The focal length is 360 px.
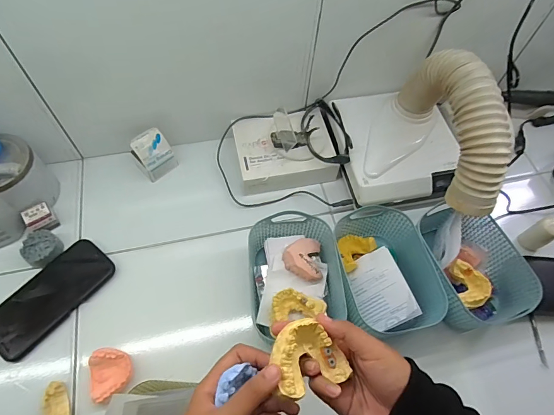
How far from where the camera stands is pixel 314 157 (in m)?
0.587

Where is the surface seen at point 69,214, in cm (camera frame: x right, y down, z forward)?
(-32.9, 1.2, 57.7)

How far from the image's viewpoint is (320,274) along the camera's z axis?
501mm

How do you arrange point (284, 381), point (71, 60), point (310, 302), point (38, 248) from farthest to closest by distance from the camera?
1. point (71, 60)
2. point (38, 248)
3. point (310, 302)
4. point (284, 381)

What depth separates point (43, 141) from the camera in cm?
61.2

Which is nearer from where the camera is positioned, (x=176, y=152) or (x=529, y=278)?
(x=529, y=278)

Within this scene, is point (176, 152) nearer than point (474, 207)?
No

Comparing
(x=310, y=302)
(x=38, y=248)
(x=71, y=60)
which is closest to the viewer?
(x=310, y=302)

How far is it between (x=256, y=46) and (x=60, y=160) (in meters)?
0.381

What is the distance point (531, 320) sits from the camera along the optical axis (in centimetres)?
52.5

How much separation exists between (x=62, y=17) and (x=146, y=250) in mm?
385

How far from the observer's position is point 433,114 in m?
0.623

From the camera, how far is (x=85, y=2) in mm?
568

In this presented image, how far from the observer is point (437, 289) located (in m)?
0.467

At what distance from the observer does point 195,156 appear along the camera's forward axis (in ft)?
2.105

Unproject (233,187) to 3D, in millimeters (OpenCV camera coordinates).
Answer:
(-73, -33, 608)

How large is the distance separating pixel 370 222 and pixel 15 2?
24.18 inches

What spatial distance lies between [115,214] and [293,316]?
334mm

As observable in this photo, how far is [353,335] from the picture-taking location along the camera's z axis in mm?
300

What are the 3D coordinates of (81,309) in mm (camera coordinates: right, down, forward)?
(-271, 142, 505)

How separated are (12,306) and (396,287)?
0.518 meters

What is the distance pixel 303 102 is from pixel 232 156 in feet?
0.509

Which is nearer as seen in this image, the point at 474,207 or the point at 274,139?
the point at 474,207
